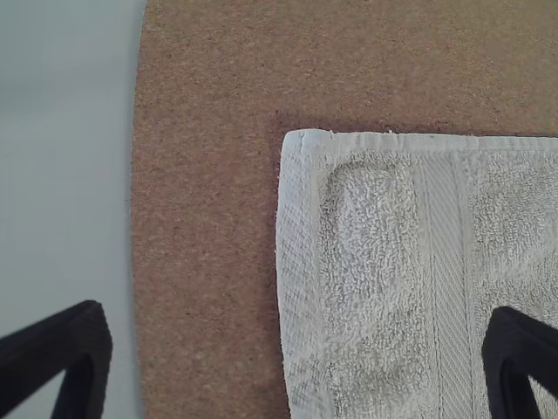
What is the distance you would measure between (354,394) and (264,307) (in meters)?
0.055

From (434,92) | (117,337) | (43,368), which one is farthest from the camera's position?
(434,92)

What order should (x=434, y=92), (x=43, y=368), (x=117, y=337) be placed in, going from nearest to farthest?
(x=43, y=368) → (x=117, y=337) → (x=434, y=92)

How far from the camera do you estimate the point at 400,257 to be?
0.211 metres

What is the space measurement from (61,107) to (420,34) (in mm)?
193

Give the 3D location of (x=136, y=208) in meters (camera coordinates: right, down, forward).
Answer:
(-0.073, -0.004, 0.203)

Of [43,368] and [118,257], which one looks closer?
[43,368]

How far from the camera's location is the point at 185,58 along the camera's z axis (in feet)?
0.722

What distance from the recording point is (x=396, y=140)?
0.221 meters

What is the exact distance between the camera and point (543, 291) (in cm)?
21.7

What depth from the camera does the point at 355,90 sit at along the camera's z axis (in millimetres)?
225

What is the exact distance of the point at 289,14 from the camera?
231mm

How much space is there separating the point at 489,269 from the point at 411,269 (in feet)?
0.136

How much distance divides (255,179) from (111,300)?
0.279ft

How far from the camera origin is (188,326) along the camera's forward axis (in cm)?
19.6

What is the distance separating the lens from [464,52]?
23.8 cm

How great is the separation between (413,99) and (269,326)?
128 millimetres

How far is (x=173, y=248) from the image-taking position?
7.93 inches

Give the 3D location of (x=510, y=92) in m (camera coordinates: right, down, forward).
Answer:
(0.117, -0.070, 0.237)

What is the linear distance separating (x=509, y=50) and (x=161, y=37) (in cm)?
19.6

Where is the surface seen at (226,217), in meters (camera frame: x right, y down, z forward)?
(-0.032, 0.000, 0.206)

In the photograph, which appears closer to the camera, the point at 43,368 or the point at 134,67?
the point at 43,368
